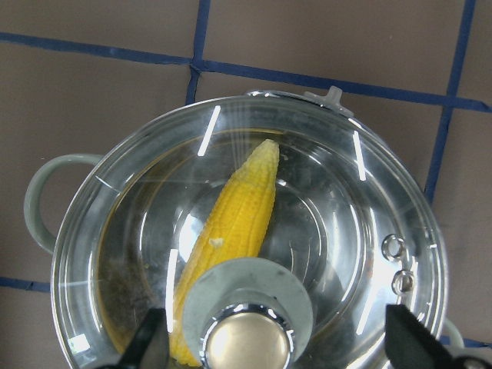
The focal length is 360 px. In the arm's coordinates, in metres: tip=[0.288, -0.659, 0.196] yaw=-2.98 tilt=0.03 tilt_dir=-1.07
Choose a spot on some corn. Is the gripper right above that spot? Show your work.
Corn: at (234, 207)
Where the gripper would land: (273, 310)
Error right in the image ~ -0.022 m
Error up in the image ~ 0.036 m
Image right, in the arm's axes = (cos(yaw), sin(yaw)) = (cos(-2.98), sin(-2.98)) = (-0.987, -0.161)
Image up, in the arm's axes = (-sin(yaw), cos(yaw)) = (0.161, -0.987)
Move = error right * image right + error up * image up = -0.022 * (-0.987, -0.161) + 0.036 * (0.161, -0.987) = (0.028, -0.032) m
Goal = tip + move = (0.288, -0.659) + (0.028, -0.032) = (0.316, -0.691) m
Length of the move = sqrt(0.028**2 + (-0.032)**2) = 0.043 m
Lined up (within 0.02 m)? 0.043 >= 0.02, so no
